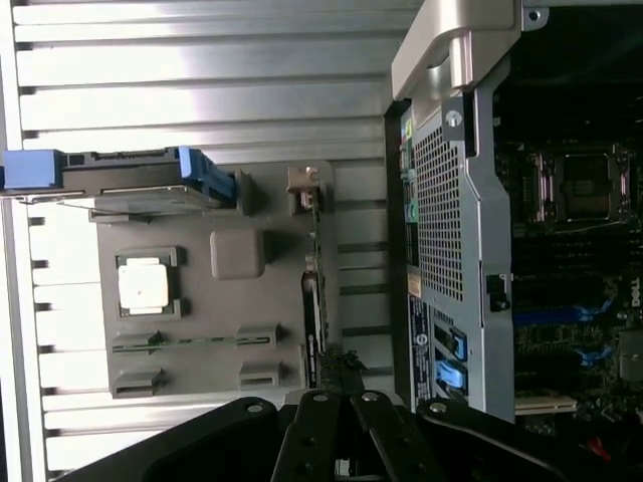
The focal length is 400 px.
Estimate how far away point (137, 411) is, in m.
0.37
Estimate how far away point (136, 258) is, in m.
0.35
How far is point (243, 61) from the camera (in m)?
0.37
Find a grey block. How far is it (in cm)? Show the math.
Location: (237, 248)
Edges: (211, 256), (264, 252)
Apparent size = sqrt((264 - 211)^2 + (256 - 252)^2) = 53 px
Physical size: about 3.0 cm
Depth = focal length * physical size / apparent size = 400 * 3.0 / 53 = 22.6 cm
